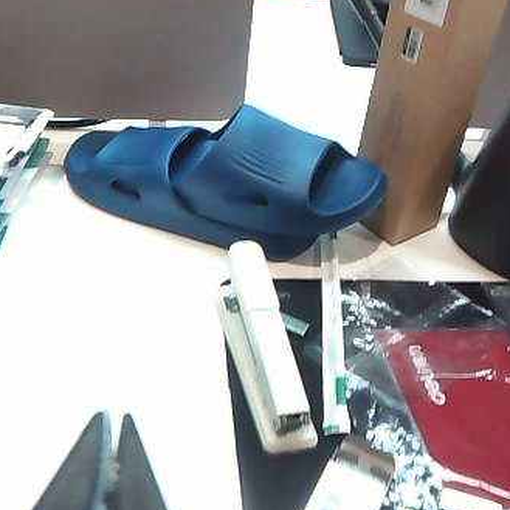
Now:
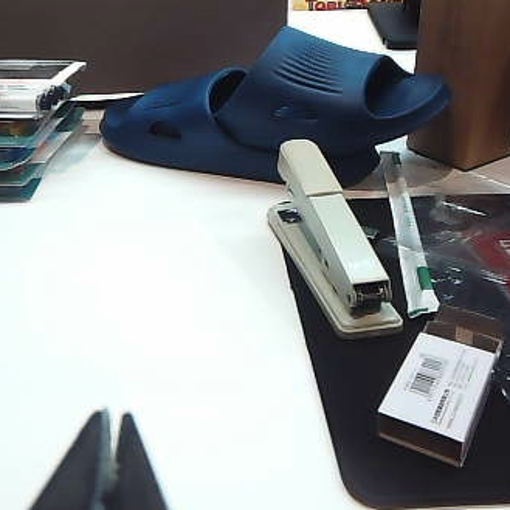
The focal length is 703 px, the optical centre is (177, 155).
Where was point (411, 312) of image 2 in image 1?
[325, 427]
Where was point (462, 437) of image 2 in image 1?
out of view
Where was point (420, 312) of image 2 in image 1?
[333, 430]
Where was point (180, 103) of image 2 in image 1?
[141, 164]
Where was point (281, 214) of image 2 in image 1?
[226, 301]
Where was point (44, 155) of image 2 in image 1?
[11, 203]
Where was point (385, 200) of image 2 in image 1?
[318, 283]
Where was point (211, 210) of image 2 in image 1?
[164, 281]
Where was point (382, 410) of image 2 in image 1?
out of view
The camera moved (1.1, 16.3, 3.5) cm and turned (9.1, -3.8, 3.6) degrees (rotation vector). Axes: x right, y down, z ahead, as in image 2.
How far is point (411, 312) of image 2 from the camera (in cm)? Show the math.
Same point in image 1: (325, 427)
Lens distortion: small
Corrected for the turn = (325, 427) rotated by (-9.1, 3.8, -3.6) degrees = (411, 559)
Shift in y = 559 − 312 = 247 px
Pixels from centre = 559 − 155 = 404 px
Depth = (focal length × move down − pixels from centre × move ahead) / shift = (703 × 16.3 − 404 × 3.5) / 247 = (11458.9 − 1414) / 247 = 10044.9 / 247 = 40.7 cm
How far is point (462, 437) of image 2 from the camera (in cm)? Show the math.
Same point in image 1: out of view, so can't triangulate
Depth by eye ≈ 30.4 cm
